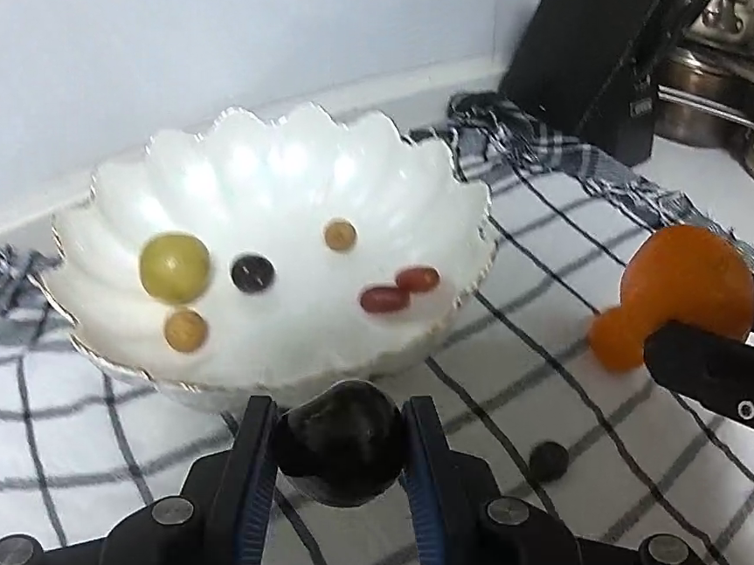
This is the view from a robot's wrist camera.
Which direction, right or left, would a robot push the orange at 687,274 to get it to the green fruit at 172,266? left
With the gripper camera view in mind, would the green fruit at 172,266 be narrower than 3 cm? no
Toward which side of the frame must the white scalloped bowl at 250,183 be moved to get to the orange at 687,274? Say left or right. right
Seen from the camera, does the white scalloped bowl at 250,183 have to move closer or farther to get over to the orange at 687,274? closer
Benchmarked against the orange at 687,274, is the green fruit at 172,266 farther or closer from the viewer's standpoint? farther
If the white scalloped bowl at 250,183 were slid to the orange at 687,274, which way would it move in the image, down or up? down
